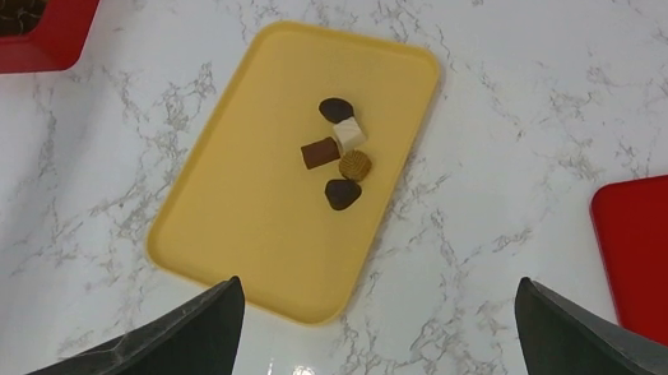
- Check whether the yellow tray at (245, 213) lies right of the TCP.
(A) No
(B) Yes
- (A)
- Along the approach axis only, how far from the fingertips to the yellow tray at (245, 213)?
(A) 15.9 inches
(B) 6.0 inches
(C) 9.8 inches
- (C)
